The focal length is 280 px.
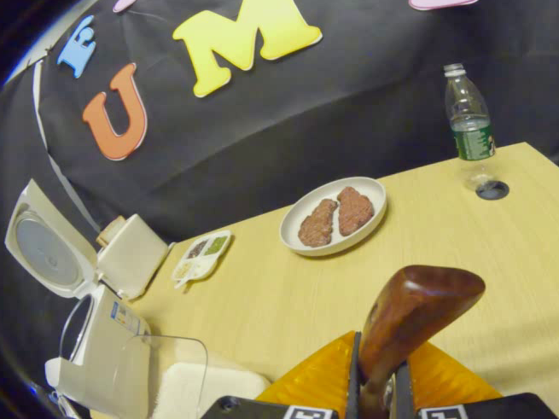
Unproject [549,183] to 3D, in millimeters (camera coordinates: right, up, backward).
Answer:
(394, 56, -261)

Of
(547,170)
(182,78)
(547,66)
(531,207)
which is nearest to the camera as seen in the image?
(531,207)

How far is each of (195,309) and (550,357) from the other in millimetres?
542

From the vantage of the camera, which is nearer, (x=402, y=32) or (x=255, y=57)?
(x=402, y=32)

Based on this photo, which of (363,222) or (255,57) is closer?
(363,222)

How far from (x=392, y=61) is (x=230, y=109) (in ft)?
1.32

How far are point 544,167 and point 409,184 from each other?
0.26 m

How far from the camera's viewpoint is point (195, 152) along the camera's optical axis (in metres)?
0.73

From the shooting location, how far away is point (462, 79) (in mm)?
276

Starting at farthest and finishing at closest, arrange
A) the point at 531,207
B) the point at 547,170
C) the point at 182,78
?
the point at 182,78 > the point at 547,170 > the point at 531,207

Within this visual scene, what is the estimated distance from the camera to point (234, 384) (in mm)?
258

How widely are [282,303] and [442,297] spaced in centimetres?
34.3

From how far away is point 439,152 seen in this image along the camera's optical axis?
55.5cm

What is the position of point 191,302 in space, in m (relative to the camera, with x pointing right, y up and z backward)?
(-0.194, -0.203, -0.514)

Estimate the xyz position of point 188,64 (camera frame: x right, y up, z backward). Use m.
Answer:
(-0.294, 0.439, -0.625)

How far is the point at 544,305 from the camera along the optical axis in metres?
0.15

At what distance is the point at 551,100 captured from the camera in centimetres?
37.2

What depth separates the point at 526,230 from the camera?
0.23 metres

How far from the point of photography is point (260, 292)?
1.395 feet

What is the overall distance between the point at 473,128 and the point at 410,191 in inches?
7.12

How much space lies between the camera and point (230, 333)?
379 millimetres

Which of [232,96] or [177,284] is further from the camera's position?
[232,96]

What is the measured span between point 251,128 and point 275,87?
0.417 ft
